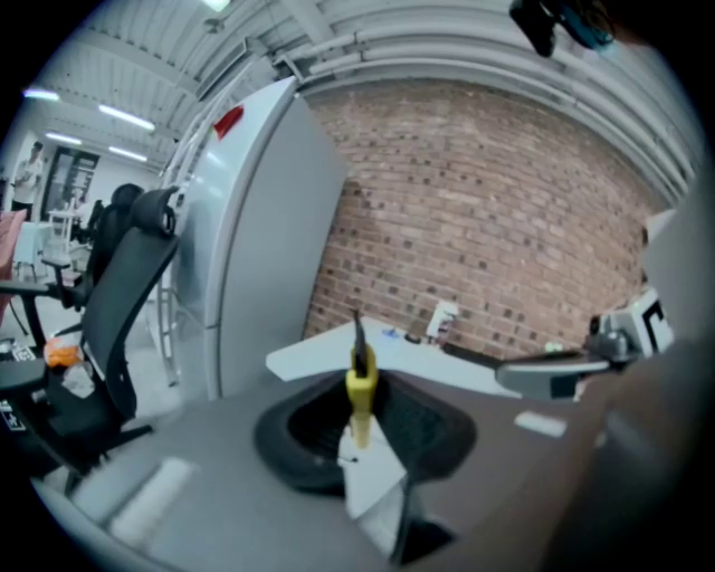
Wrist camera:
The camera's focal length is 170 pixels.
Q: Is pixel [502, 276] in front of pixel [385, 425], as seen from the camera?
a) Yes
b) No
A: b)
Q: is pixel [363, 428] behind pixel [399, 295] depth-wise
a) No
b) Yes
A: a)
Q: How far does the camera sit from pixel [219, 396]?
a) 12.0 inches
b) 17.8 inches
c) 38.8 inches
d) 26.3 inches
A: b)
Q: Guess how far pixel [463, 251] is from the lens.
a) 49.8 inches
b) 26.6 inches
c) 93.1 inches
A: b)
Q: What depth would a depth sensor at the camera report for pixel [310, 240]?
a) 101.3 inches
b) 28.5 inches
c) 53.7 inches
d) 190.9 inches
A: b)
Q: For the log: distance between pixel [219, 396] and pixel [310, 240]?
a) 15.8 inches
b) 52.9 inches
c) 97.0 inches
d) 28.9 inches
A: d)
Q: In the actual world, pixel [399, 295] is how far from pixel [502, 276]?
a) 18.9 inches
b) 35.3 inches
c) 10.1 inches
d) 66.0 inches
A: a)
